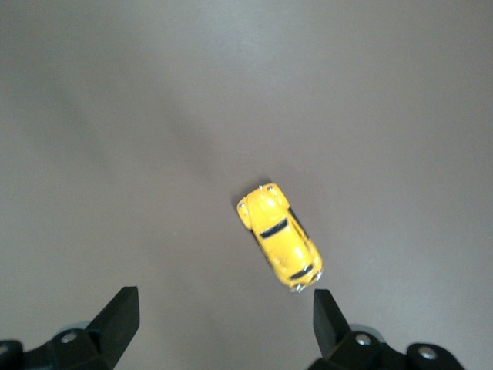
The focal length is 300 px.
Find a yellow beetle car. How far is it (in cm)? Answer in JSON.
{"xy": [266, 213], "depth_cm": 27.2}
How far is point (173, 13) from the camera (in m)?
0.284
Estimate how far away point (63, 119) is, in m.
0.297
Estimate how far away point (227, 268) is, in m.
0.313
